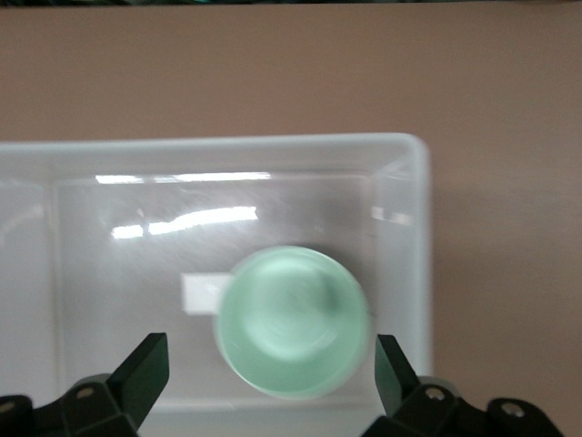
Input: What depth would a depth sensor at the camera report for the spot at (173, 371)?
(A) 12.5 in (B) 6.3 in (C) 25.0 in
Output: (A) 12.5 in
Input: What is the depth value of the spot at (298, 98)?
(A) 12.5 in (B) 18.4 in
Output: (A) 12.5 in
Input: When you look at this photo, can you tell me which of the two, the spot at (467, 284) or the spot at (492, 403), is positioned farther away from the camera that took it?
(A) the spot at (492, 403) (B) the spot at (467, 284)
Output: (B) the spot at (467, 284)
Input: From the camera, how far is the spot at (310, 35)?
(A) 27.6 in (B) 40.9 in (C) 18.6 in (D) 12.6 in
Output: (D) 12.6 in
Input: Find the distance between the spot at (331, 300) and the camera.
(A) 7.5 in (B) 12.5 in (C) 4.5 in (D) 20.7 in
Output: (B) 12.5 in
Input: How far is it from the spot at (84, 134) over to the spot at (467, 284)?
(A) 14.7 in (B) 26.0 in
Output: (A) 14.7 in
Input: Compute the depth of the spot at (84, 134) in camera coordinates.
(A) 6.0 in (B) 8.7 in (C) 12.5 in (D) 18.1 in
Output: (C) 12.5 in
